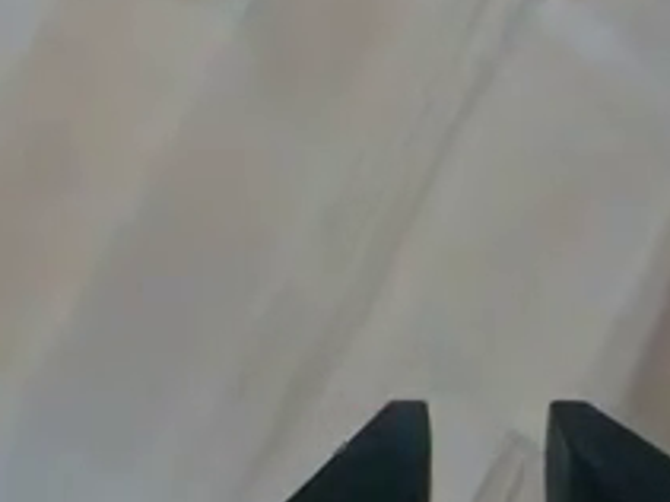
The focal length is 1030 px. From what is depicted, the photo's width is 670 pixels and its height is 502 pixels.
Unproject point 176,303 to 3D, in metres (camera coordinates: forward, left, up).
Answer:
(0.287, 0.043, -0.014)

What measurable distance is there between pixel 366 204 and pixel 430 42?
0.164 ft

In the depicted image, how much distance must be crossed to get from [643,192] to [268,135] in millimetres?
110

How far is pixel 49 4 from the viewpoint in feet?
0.947

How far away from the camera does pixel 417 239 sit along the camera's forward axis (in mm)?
292

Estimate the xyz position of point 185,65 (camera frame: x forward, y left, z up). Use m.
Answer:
(0.290, 0.041, 0.052)

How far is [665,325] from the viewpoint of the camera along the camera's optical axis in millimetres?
295

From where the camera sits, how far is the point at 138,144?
0.946 ft

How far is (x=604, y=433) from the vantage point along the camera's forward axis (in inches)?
3.73

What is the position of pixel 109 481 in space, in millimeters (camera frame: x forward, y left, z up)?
(284, 61, -63)

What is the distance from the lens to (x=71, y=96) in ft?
0.945

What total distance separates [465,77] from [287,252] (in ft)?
0.234

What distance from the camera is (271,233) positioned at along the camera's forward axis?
290mm

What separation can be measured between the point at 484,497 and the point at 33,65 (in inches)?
6.83

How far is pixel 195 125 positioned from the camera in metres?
0.290

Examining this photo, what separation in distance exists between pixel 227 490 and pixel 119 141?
10.1cm

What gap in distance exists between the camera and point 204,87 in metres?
0.291
